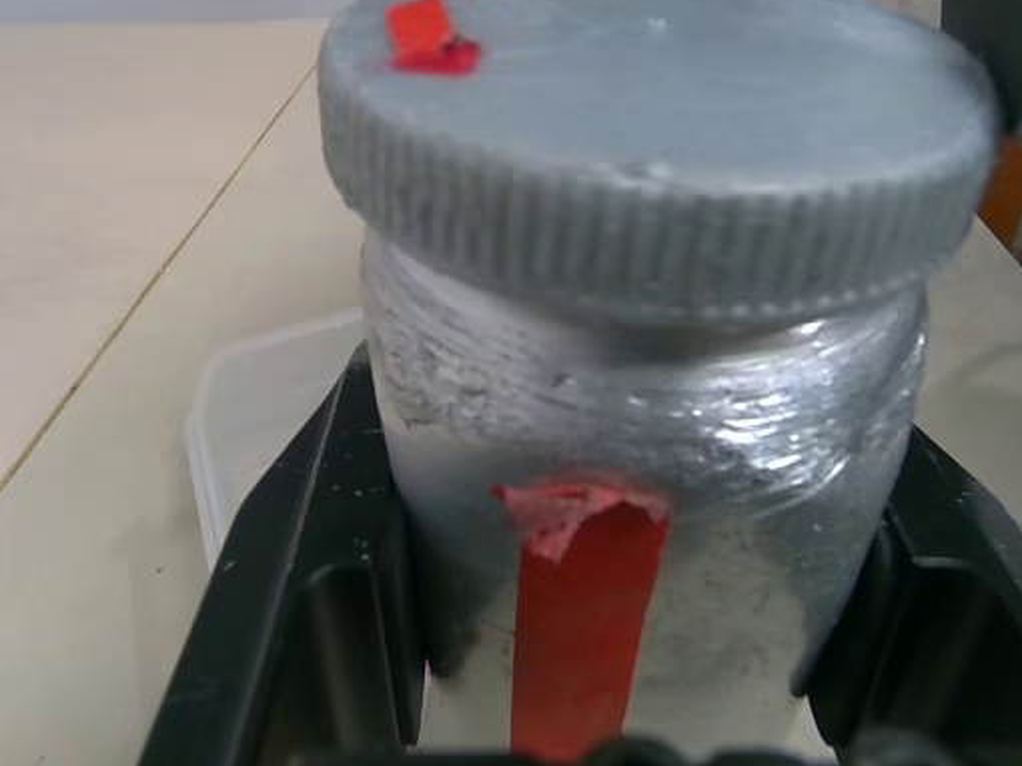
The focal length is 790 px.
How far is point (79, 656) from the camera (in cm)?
19.9
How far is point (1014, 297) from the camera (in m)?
0.309
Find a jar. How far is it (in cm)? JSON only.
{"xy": [728, 369], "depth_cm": 5.1}
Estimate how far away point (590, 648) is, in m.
0.061
